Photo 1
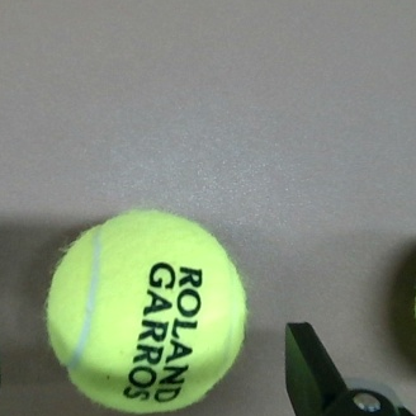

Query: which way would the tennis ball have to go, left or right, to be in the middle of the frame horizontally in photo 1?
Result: right
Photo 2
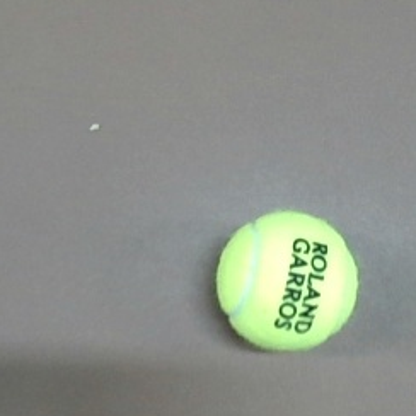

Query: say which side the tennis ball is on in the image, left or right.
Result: right
